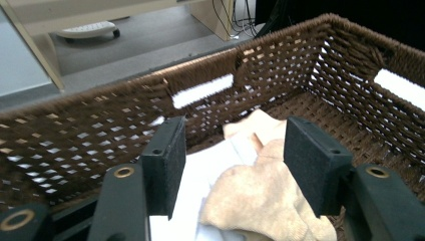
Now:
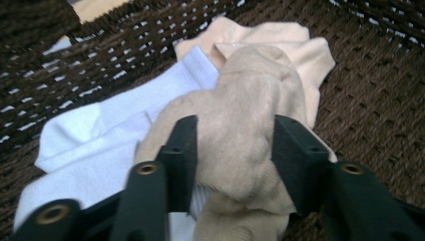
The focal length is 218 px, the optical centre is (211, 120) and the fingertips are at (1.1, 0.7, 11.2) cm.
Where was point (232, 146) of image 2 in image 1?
[272, 209]
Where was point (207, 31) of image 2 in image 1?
[248, 119]
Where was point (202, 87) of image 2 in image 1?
[244, 163]
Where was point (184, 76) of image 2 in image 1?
[230, 151]
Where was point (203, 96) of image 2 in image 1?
[246, 170]
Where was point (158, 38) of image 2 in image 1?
[213, 120]
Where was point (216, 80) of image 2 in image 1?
[255, 160]
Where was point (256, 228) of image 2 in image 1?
out of view
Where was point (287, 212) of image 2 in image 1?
out of view
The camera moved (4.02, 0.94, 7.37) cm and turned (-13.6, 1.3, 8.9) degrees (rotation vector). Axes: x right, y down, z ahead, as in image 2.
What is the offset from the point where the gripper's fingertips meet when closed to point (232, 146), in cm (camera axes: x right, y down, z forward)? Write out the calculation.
In image 1: (272, 209)
Lens distortion: small
With the camera's turn undone = (272, 209) rotated by (13.6, -1.3, -8.9) degrees = (272, 144)
Disparity in x = 272 − 232 = 40 px
Pixels from centre = 272 − 211 = 61 px
Depth = (focal length × move right − pixels from centre × move ahead) ÷ disparity = (218 × 4.02 − 61 × 7.37) ÷ 40 = (876.36 − 449.57) ÷ 40 = 426.79 ÷ 40 = 10.7 cm
Right of the camera = (x − centre x) × depth ÷ focal length = (232 − 211) × 10.7 ÷ 218 = 1.0 cm
Down from the camera = (y − centre y) × depth ÷ focal length = (146 − 120) × 10.7 ÷ 218 = 1.3 cm
From the fingertips = (right, down, depth) − fingertips = (1.0, 1.3, 10.7) − (1.1, 0.7, 11.2) = (-0.1, 0.6, -0.5) cm
Between the fingers? yes
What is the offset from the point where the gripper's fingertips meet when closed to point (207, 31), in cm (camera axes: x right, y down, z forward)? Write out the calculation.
In image 1: (248, 119)
Lens distortion: small
With the camera's turn undone = (248, 119) rotated by (13.6, -1.3, -8.9) degrees = (239, 61)
Disparity in x = 239 − 207 = 32 px
Pixels from centre = 239 − 211 = 28 px
Depth = (focal length × move right − pixels from centre × move ahead) ÷ disparity = (218 × 4.02 − 28 × 7.37) ÷ 32 = (876.36 − 206.36) ÷ 32 = 670 ÷ 32 = 20.9 cm
Right of the camera = (x − centre x) × depth ÷ focal length = (207 − 211) × 20.9 ÷ 218 = -0.4 cm
Down from the camera = (y − centre y) × depth ÷ focal length = (31 − 120) × 20.9 ÷ 218 = -8.5 cm
From the fingertips = (right, down, depth) − fingertips = (-0.4, -8.5, 20.9) − (1.1, 0.7, 11.2) = (-1.5, -9.2, 9.7) cm
Between the fingers? no
